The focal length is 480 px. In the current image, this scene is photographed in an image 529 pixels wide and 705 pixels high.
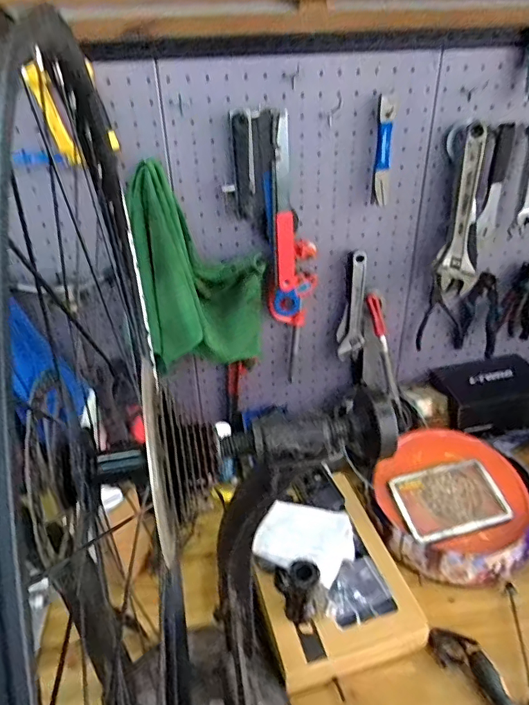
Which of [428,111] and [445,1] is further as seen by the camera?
[428,111]

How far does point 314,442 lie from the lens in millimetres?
370

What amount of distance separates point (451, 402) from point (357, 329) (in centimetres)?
27.0

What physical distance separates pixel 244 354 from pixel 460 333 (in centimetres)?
48.4

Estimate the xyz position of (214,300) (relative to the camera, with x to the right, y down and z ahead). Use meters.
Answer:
(-0.090, -0.094, 0.879)

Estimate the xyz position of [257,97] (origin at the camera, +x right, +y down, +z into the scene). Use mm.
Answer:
(-12, -408, 774)

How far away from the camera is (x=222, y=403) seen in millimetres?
1079

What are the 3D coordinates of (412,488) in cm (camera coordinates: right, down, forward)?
(27.1, 25.0, 88.9)

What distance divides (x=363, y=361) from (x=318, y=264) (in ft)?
0.75

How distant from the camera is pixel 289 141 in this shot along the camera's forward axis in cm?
79.6

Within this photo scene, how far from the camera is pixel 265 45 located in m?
0.74

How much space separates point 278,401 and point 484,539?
0.49m

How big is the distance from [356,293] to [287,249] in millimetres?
180

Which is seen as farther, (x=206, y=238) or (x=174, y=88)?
(x=206, y=238)

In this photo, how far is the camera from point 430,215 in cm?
91.2

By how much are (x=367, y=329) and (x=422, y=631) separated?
1.741 ft

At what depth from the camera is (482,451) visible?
3.073 feet

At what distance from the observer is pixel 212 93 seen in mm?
766

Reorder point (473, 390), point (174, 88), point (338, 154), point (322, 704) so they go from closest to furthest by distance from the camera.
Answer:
point (322, 704)
point (174, 88)
point (338, 154)
point (473, 390)

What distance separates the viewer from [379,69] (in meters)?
0.77

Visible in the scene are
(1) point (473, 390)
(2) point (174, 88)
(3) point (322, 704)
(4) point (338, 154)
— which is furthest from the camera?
(1) point (473, 390)

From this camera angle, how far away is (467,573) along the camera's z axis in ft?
2.62

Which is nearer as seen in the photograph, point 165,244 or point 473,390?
point 165,244
